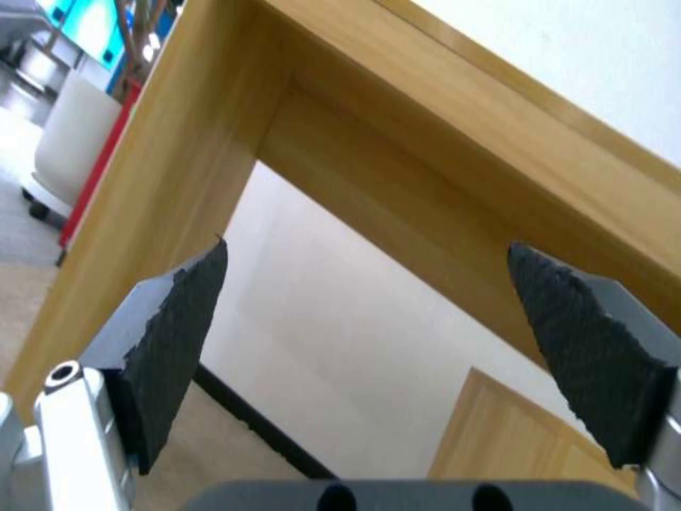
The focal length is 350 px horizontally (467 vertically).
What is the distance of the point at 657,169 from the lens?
446mm

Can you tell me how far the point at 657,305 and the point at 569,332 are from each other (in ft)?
1.92

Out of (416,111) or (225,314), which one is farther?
(225,314)

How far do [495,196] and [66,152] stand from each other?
170.0cm

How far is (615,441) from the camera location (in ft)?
0.27

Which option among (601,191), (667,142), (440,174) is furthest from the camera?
(667,142)

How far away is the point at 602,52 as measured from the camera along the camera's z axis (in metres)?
1.09

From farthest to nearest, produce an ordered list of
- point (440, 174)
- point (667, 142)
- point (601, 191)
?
point (667, 142) → point (440, 174) → point (601, 191)

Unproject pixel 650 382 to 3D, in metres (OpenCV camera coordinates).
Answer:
(0.066, 0.020, 0.072)

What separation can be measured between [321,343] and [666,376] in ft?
3.54

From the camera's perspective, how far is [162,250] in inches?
27.62

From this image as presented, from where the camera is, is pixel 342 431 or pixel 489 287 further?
pixel 342 431

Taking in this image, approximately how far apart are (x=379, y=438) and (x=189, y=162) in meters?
0.82

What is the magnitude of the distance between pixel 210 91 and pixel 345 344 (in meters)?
0.71

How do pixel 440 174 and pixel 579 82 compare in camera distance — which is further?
pixel 579 82

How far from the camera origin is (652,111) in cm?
105.8

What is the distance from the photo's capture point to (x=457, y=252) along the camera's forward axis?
2.635ft

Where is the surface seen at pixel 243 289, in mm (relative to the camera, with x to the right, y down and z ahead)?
(-328, 86, 1168)

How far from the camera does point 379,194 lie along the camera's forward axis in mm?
837

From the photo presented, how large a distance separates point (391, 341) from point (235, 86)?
724 mm

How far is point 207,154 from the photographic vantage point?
700 mm

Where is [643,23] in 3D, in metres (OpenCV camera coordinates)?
(0.972, -0.558, 1.087)

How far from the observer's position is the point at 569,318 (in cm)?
9.5
